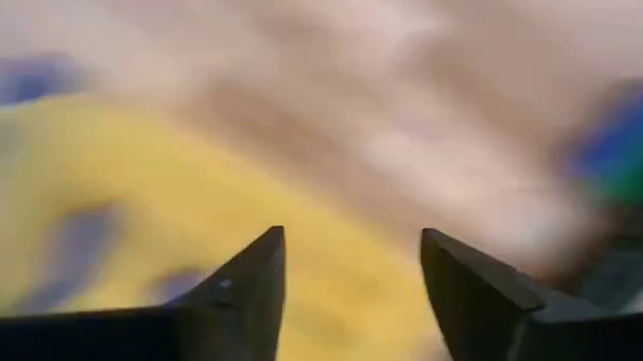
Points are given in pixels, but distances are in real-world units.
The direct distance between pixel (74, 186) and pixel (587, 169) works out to 14 inches.
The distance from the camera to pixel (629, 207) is 10 inches.
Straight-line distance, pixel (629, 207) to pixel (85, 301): 17 inches.
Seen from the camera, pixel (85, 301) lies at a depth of 11 inches.
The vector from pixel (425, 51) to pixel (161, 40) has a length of 7 inches.
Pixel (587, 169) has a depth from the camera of 10 inches.
